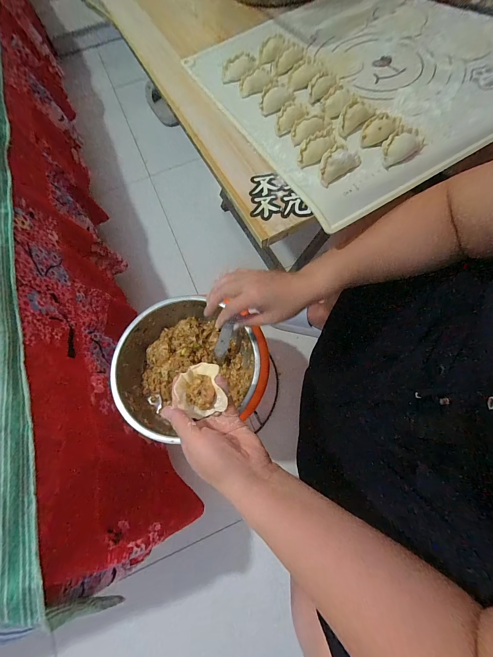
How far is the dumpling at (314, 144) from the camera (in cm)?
35.0
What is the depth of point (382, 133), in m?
0.343
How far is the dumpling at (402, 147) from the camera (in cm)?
34.0
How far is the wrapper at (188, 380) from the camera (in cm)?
32.5
